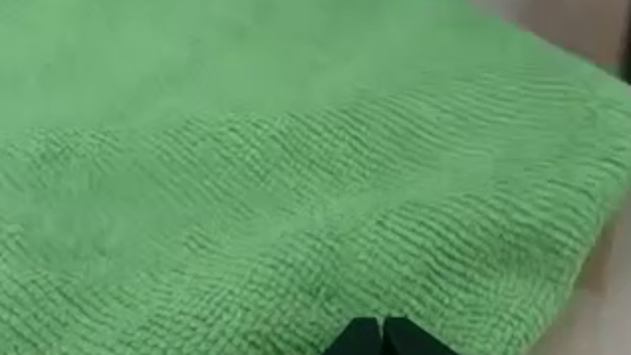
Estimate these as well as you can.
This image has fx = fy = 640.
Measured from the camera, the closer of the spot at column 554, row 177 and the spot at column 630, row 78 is the spot at column 554, row 177.
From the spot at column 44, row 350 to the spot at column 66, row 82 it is 2.6 in.
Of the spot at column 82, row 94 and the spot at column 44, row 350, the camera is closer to the spot at column 44, row 350.
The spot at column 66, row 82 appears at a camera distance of 5.8 in.
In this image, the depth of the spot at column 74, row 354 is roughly 4.0 in.
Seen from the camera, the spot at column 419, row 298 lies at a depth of 4.4 in.
